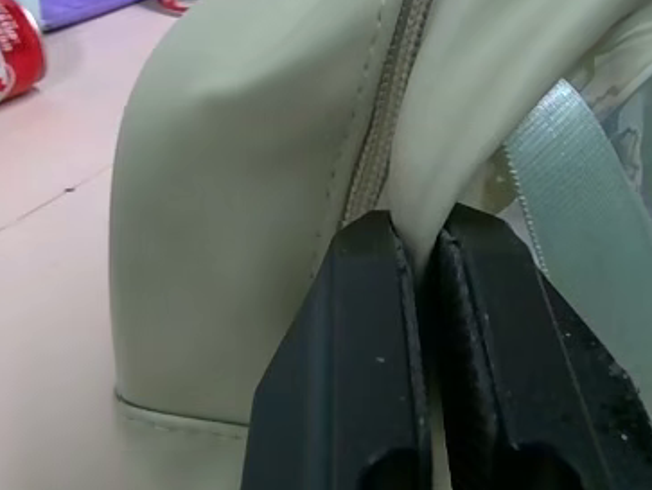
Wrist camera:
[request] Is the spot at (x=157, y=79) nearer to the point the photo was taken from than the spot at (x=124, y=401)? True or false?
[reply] True.
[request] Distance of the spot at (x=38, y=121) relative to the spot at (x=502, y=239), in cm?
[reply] 33.4
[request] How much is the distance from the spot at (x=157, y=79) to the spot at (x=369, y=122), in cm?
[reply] 3.5
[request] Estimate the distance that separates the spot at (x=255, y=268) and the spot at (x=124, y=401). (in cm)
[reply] 4.6
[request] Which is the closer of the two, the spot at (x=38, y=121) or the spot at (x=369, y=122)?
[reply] spot at (x=369, y=122)
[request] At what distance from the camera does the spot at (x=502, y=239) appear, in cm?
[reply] 8.3
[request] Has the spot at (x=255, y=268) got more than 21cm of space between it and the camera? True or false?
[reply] False.
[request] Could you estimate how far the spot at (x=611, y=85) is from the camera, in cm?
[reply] 11.4
